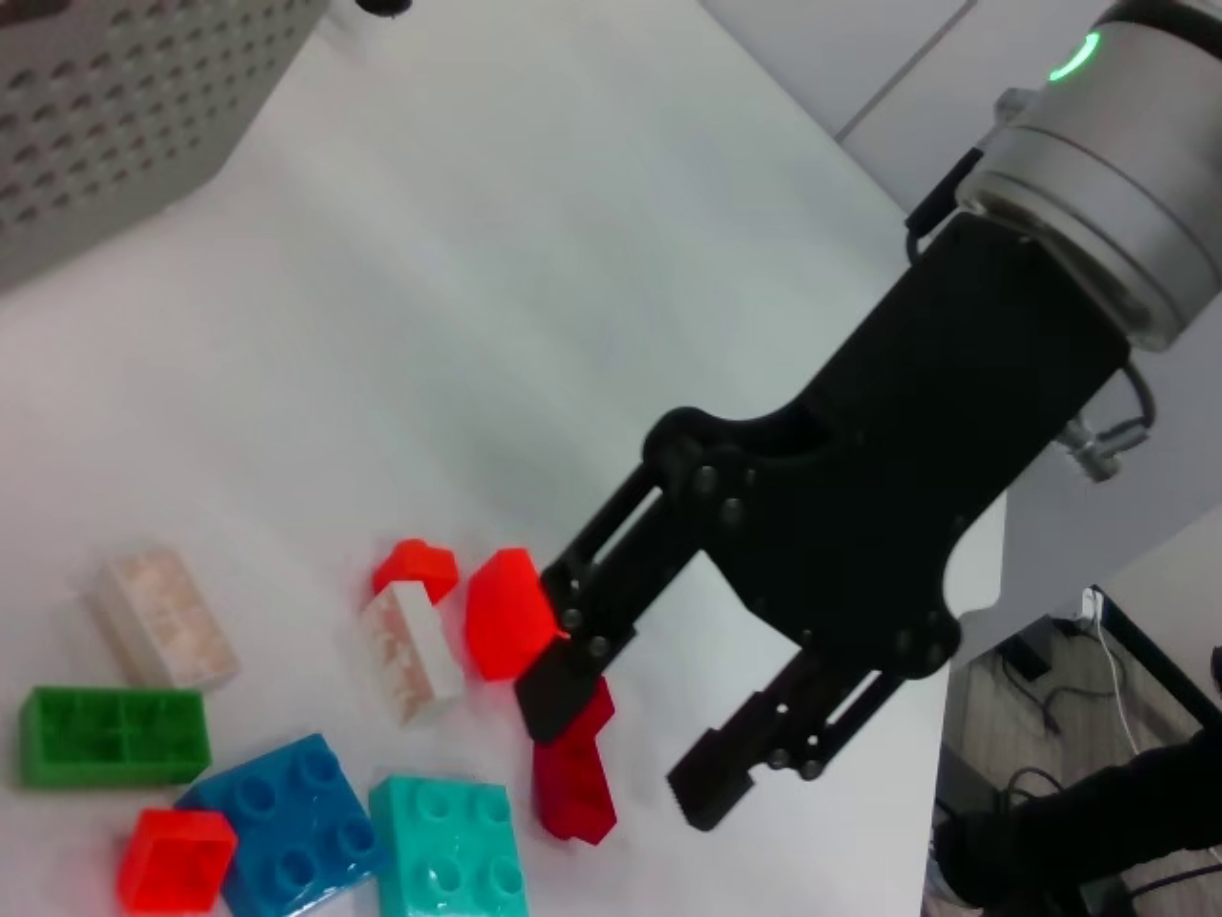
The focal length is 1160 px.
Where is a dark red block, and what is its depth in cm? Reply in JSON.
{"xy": [575, 767], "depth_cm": 28.6}
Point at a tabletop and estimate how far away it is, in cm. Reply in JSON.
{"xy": [575, 287], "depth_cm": 45.9}
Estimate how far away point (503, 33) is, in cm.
57.6
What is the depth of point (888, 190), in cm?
86.9
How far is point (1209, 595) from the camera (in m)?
2.475
